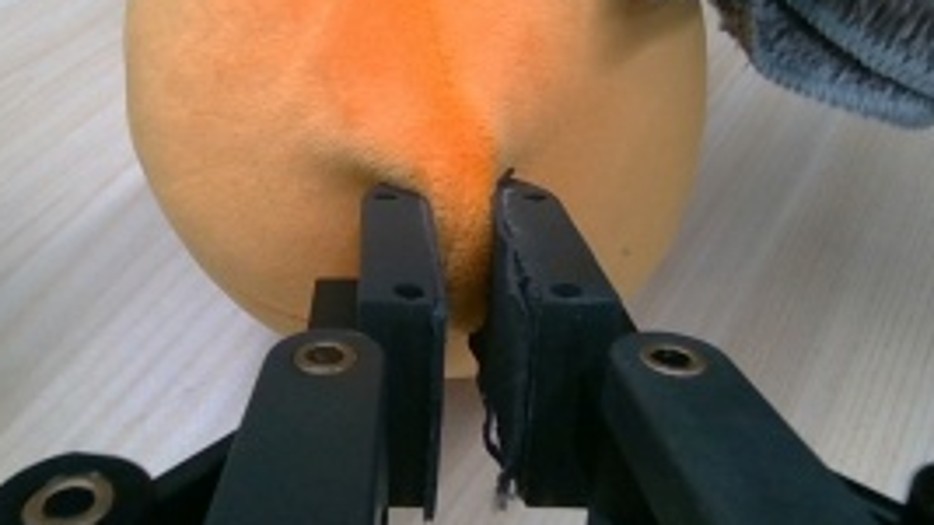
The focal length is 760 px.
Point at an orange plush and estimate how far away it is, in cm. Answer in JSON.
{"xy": [397, 26], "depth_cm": 9.5}
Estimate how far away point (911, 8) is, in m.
0.133
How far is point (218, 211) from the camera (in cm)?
11.4
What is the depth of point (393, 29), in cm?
9.5
